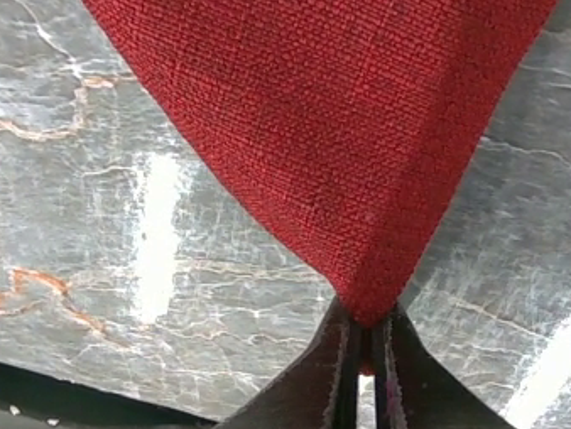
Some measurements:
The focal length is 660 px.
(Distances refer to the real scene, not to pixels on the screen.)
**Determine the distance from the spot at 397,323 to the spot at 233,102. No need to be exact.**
Best guess: 2 inches.

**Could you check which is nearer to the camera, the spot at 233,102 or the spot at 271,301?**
the spot at 233,102

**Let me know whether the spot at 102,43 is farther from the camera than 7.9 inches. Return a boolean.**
false

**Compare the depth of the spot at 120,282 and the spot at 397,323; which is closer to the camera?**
The spot at 397,323 is closer to the camera.

